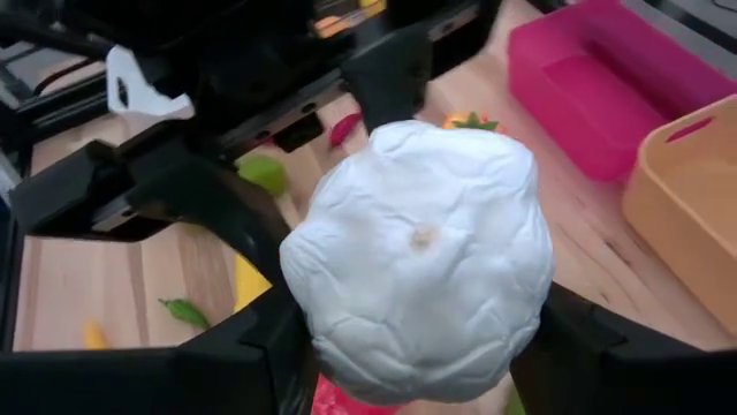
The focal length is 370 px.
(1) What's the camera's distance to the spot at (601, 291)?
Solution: 31.9 centimetres
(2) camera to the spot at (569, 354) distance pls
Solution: 6.6 centimetres
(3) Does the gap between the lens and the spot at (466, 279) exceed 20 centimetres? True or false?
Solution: false
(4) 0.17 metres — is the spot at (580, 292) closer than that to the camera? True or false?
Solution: false
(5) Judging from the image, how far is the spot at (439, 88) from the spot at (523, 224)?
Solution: 42.6 centimetres
